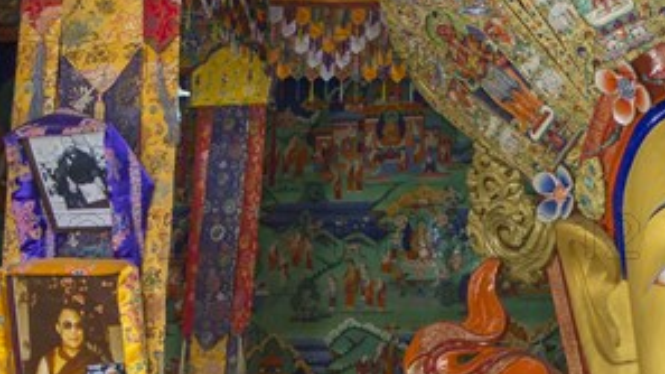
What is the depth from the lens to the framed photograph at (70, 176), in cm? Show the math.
Edges: (68, 131), (68, 232)
True size parallel to the image plane ≈ 25.8 cm
Size in pixels = 232 − 131 = 101 px
Focal length ≈ 1700 px
Depth = focal length × true size ÷ size in pixels = 1700 × 25.8 ÷ 101 = 434.3 cm
